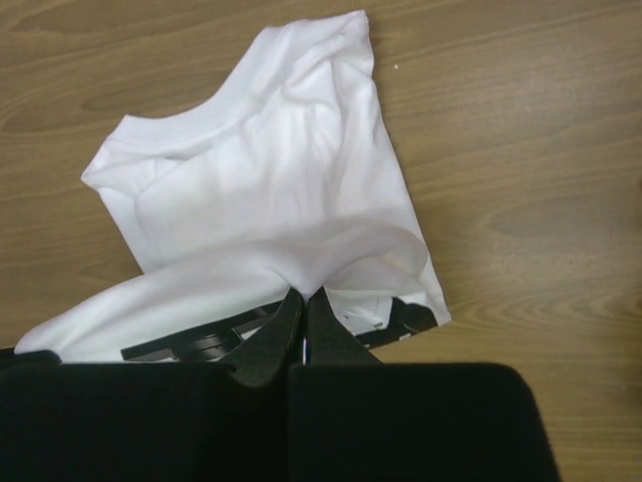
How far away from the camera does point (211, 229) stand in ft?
1.09

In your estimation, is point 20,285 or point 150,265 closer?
point 150,265

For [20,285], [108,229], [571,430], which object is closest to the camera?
[571,430]

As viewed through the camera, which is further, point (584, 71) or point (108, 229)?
point (108, 229)

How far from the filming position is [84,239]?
1.227 feet

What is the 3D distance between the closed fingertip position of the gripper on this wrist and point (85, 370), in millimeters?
116

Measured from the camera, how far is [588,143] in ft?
0.85

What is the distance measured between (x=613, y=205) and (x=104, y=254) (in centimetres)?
42.2

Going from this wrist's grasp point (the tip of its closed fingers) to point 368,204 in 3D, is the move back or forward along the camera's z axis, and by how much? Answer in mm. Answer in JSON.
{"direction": "forward", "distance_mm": 143}

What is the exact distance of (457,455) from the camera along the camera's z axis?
2.9 centimetres

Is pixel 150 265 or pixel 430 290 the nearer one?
pixel 430 290

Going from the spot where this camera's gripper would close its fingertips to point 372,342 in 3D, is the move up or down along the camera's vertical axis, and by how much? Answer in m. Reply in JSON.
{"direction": "down", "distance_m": 0.055}

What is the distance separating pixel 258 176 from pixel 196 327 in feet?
0.46

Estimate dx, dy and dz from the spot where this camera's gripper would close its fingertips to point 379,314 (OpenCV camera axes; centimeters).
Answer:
(4.4, 2.9, 12.1)

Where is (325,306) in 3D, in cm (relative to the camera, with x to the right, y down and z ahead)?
(0.1, 1.9, 12.0)

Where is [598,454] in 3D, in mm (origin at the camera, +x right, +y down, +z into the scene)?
(219, 168, 310)

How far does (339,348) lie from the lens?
87 millimetres

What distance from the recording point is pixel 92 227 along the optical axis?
0.37 meters

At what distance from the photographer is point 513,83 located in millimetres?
261

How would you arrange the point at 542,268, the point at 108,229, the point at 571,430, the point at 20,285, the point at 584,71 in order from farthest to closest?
1. the point at 20,285
2. the point at 108,229
3. the point at 571,430
4. the point at 542,268
5. the point at 584,71

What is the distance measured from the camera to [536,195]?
0.28 m

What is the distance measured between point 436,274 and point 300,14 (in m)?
0.22

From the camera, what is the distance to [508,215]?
0.926 feet

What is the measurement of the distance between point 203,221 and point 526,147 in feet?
0.84

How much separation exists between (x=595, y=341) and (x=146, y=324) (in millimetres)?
311

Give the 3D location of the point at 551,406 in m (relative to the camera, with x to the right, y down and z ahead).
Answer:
(0.181, 0.129, 0.309)

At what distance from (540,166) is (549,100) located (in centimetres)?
4.3
